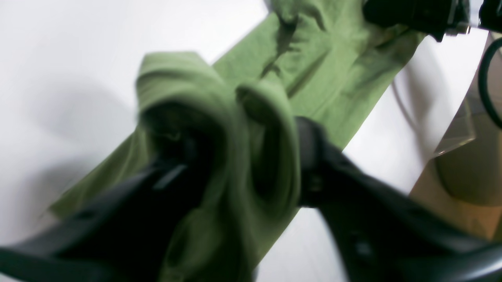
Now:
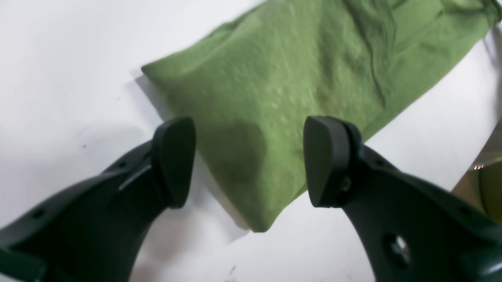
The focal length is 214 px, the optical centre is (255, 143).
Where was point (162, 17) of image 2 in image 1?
[87, 121]
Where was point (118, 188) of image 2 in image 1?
on the gripper
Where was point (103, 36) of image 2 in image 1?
[21, 155]
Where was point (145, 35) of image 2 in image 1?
[70, 144]
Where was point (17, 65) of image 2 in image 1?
out of view
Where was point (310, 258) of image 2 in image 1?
out of view
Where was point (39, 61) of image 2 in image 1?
out of view
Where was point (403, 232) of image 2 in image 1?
on the gripper
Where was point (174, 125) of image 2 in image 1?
on the gripper
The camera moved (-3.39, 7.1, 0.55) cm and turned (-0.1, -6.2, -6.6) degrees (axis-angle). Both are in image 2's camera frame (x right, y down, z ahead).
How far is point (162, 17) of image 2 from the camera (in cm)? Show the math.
In image 1: (87, 121)
Lens distortion: small
Corrected for the turn = (87, 121) rotated by (0.1, 6.2, 6.6) degrees = (125, 106)
Disparity in y = 106 - 17 = 89 px
Pixels from centre = 106 - 143 = -37 px
Depth = (focal length · move down - pixels from centre · move ahead) / disparity = (214 · 7.1 - (-37) · 0.55) / 89 = (1519.4 - (-20.35)) / 89 = 1539.75 / 89 = 17.3 cm
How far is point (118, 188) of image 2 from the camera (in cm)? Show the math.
In image 1: it moves with the camera, so can't triangulate
Depth ≈ 6.7 cm
